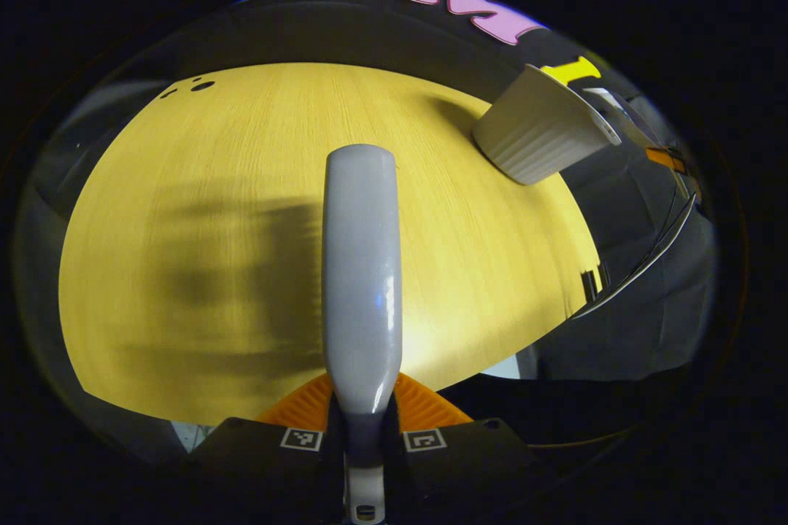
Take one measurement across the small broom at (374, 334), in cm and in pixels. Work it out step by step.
True size ≈ 3.0 cm
Endpoints: (325, 335), (402, 334)
Size in pixels = √((402 − 325)² + (335 − 334)²) = 77 px
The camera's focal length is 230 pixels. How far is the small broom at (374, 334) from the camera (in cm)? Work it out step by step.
Depth = focal length × true size ÷ size in pixels = 230 × 3.0 ÷ 77 = 9.0 cm
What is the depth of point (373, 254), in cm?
8.9
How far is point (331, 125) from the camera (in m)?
0.226
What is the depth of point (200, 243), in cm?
15.8
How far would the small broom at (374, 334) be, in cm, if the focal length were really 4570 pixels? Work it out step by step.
Depth = focal length × true size ÷ size in pixels = 4570 × 3.0 ÷ 77 = 178.1 cm
